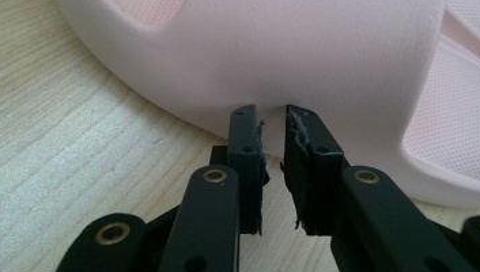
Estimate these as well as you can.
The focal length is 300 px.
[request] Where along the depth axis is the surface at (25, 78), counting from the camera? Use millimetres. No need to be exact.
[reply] Looks like 112 millimetres.
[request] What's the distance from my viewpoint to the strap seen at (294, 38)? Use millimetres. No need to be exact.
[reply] Close to 81 millimetres.
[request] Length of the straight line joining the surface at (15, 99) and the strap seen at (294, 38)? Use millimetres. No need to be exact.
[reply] About 104 millimetres apart.
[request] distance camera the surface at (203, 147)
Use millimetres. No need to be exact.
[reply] 125 millimetres, roughly.
